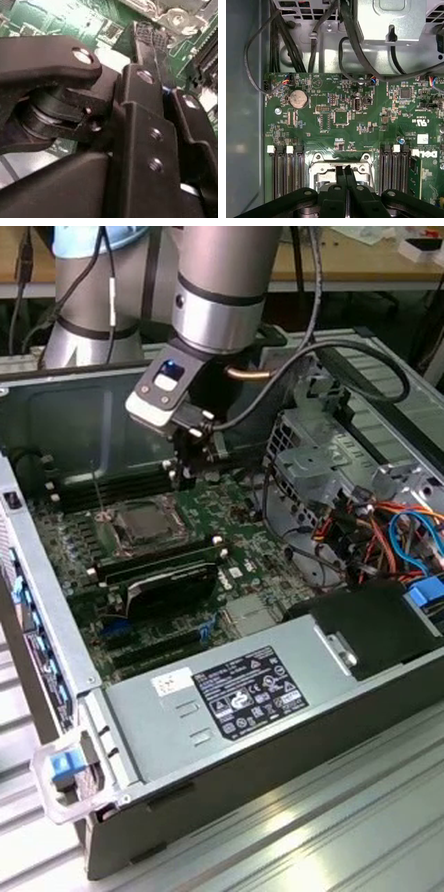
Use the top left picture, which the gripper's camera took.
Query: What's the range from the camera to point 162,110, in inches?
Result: about 4.8 in
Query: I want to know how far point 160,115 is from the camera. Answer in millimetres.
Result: about 118 mm
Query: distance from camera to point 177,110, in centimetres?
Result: about 13.1 cm
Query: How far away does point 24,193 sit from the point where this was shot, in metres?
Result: about 0.073 m
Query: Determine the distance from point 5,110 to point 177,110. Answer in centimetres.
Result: about 5.5 cm
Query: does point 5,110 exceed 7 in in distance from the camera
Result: no
